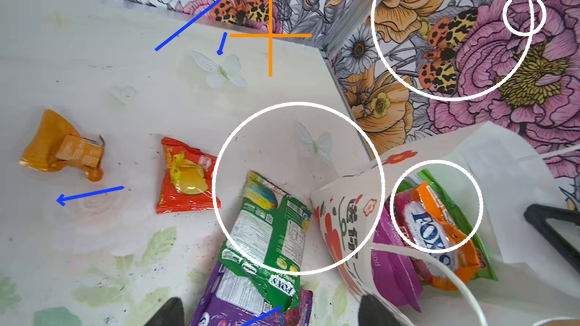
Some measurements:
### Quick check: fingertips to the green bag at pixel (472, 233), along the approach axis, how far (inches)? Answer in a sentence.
The axial distance from the jaws to the green bag at pixel (472, 233) is 6.4 in.

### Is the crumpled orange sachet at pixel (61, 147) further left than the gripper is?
Yep

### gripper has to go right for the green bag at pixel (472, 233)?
Yep

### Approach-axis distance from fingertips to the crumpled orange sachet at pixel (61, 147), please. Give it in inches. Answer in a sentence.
For the fingertips to be even with the crumpled orange sachet at pixel (61, 147), the arm must advance 8.1 in.

